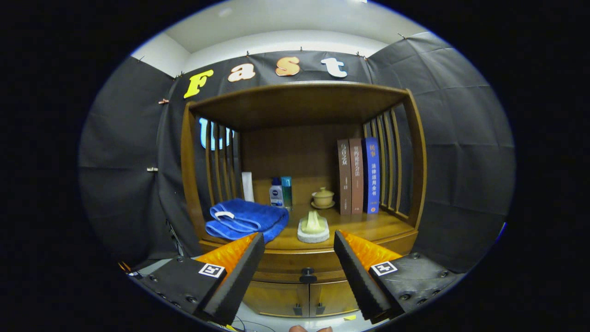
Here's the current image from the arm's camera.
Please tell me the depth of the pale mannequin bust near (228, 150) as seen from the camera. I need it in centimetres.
I'd need a view that shows the pale mannequin bust, and this one doesn't.
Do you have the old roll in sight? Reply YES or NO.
NO
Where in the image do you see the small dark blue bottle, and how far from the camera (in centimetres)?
(277, 192), 56.7 cm
